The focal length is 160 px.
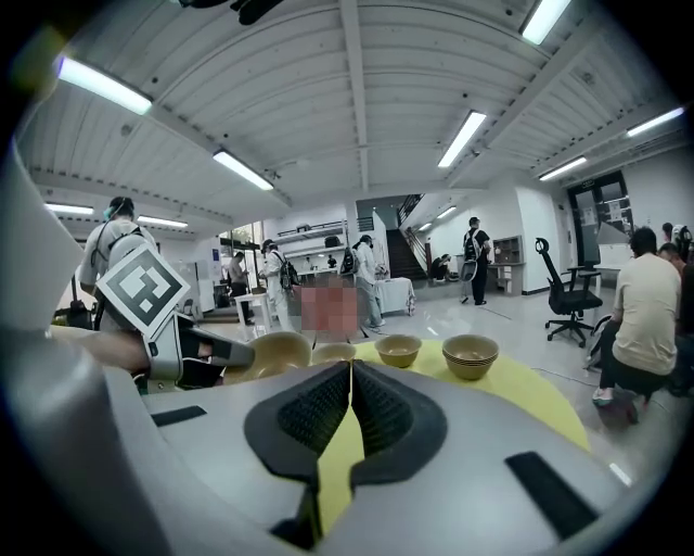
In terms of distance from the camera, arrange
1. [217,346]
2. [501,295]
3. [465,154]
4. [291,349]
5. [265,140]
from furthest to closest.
[501,295]
[465,154]
[265,140]
[291,349]
[217,346]

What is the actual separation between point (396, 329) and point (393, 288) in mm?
795

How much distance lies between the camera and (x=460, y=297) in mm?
3666

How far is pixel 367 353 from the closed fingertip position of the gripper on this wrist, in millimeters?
398

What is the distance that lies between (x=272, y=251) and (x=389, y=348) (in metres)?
2.534

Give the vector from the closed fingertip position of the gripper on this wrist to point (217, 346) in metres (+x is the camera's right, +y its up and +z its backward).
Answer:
(-0.141, -0.020, -0.038)

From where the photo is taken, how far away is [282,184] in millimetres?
3050

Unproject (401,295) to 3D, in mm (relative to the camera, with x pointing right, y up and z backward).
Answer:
(911, -283, -2911)

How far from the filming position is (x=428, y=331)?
7.008 feet

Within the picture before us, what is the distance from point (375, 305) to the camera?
8.455 feet

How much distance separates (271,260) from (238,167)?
1436 millimetres

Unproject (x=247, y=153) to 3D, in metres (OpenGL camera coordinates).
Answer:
(-1.598, 1.951, -1.916)

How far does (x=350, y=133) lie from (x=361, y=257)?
6.267ft

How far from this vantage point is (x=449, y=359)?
11.45 inches

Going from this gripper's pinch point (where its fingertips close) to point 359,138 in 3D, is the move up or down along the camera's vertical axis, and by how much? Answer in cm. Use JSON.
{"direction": "up", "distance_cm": 204.3}

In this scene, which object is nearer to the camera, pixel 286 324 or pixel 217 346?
pixel 217 346

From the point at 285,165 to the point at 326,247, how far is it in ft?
5.841

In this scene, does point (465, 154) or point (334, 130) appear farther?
point (465, 154)

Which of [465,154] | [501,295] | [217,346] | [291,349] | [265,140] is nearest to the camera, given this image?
[217,346]

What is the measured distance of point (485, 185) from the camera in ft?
10.751

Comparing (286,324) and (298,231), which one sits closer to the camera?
(286,324)

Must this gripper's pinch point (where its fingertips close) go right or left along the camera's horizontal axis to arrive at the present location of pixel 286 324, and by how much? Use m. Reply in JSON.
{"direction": "left", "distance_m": 1.021}

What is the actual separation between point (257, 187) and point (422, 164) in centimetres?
346.0

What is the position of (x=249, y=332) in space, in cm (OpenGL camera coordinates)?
(-206.4, -106.7, -295.9)

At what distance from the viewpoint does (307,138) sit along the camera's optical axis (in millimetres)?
1932

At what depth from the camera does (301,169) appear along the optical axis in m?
2.687

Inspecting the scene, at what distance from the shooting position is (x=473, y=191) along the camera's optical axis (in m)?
3.445
